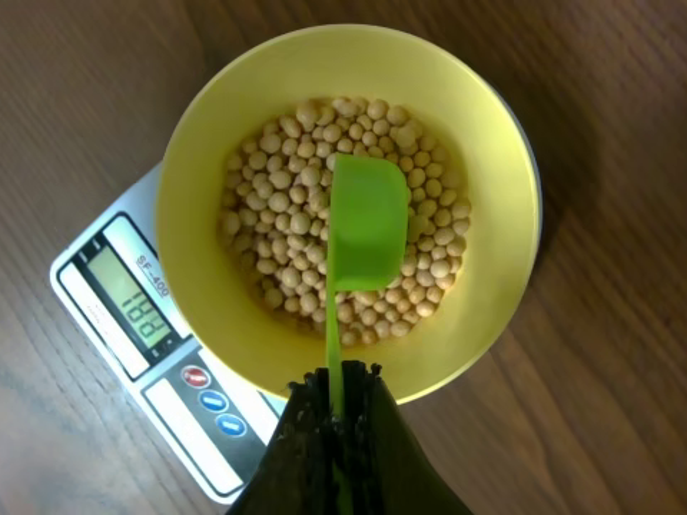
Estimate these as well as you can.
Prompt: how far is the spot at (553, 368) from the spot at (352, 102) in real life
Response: 15.6 centimeters

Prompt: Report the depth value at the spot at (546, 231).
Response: 21.9 centimeters

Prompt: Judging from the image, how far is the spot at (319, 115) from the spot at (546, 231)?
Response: 12.0 centimeters

